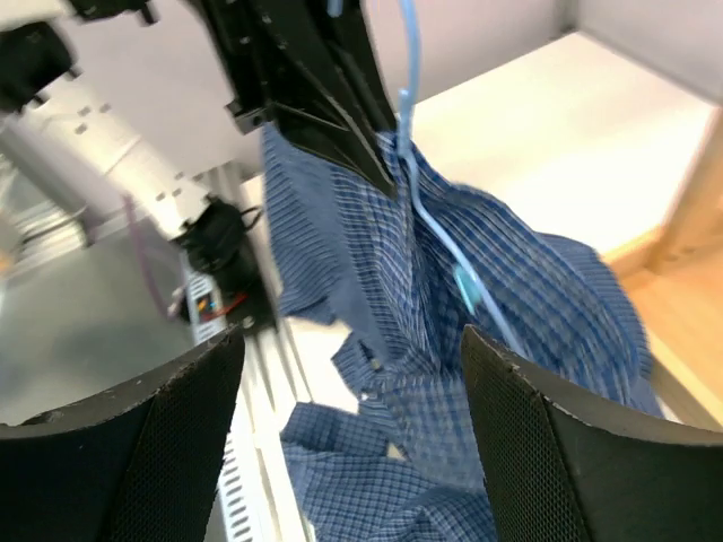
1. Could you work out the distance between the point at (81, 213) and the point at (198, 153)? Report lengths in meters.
0.235 m.
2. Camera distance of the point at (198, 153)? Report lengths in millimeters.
822 mm.
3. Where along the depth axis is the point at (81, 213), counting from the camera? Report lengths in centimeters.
79.4 cm.
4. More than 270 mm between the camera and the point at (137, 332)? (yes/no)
Yes.
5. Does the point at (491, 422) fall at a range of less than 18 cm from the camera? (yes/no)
Yes.
